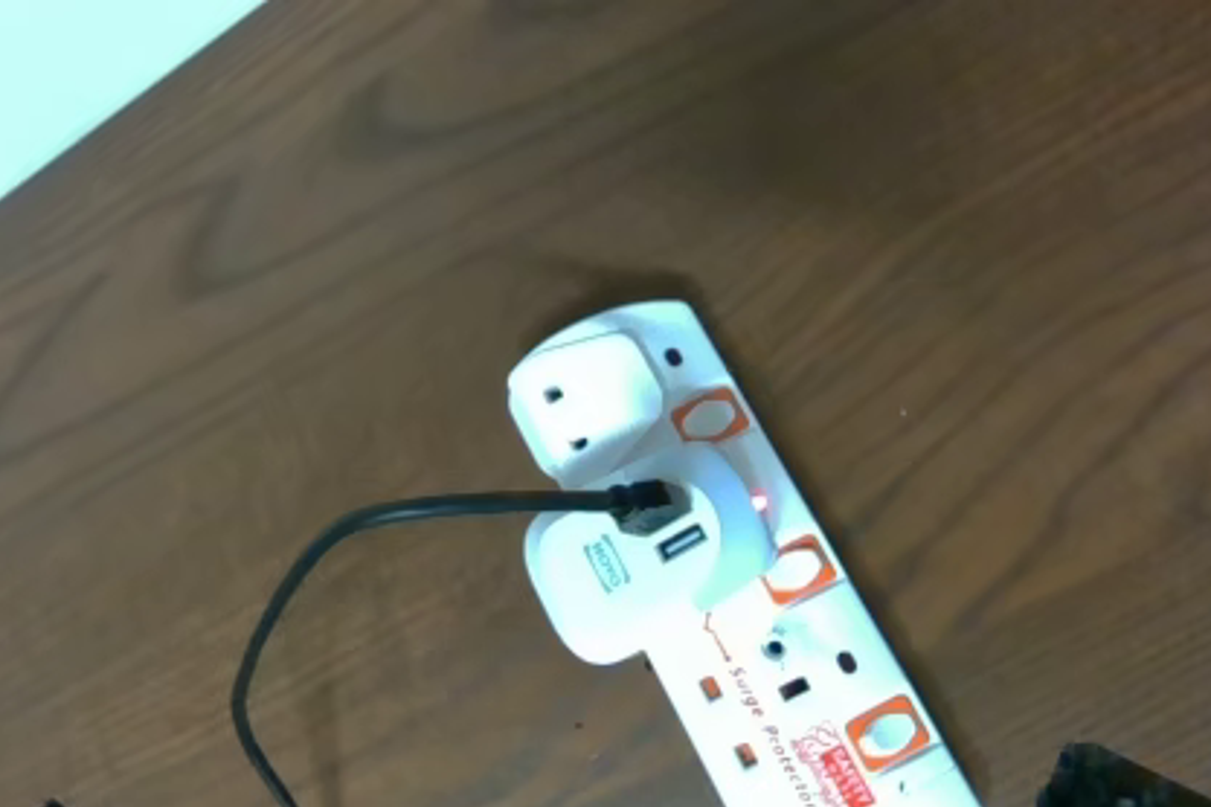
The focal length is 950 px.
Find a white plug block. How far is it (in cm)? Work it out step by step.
Pixel: (582, 387)
Edges: (524, 436), (651, 373)
Span in the image = √((651 − 524)² + (436 − 373)²) = 142 px
Real span ≈ 4.6 cm
Distance from the camera = focal length × real span ÷ span in the image = 950 × 4.6 ÷ 142 = 30.8 cm
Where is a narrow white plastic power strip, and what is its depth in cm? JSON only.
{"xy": [718, 593], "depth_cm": 26.3}
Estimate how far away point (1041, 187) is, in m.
0.300
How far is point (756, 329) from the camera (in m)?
0.322
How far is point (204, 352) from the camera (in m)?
0.390
